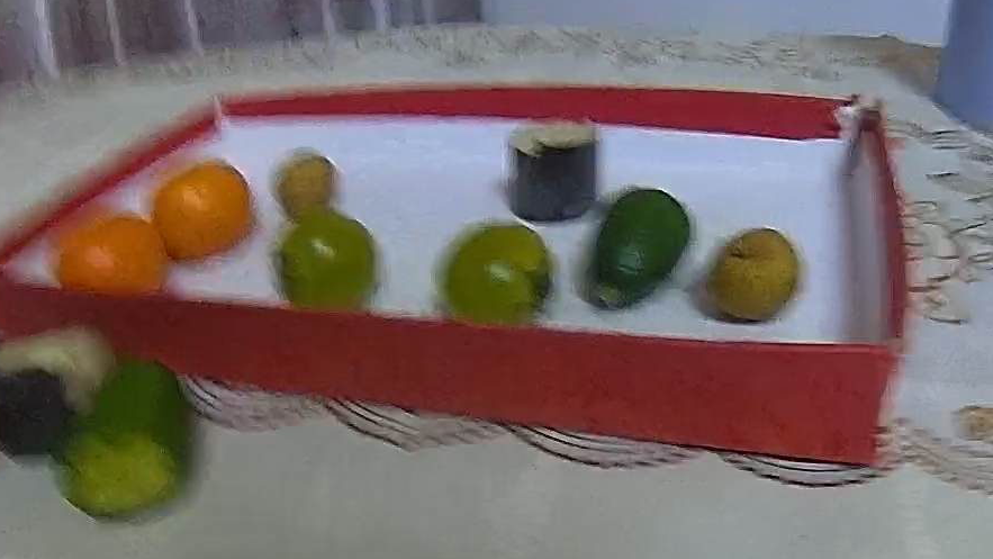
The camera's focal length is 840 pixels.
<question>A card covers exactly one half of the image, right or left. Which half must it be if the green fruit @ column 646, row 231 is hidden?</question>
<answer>Right.</answer>
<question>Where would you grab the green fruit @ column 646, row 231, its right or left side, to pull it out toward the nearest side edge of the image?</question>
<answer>Right.</answer>
